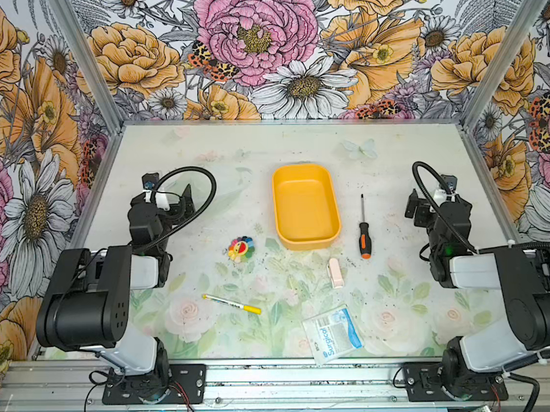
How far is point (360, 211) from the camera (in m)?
1.020
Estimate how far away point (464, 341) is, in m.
0.657
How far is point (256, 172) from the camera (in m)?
1.112
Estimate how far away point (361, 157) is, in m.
1.159
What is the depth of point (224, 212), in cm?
102.6
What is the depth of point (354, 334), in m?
0.812
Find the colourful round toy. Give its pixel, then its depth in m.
(241, 249), 0.930 m
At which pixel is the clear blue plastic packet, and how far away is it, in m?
(331, 333), 0.812 m
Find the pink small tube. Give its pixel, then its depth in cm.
(335, 272), 88.1 cm
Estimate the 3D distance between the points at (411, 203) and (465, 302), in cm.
25.8
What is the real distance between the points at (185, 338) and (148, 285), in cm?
22.3
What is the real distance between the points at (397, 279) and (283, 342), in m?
0.313
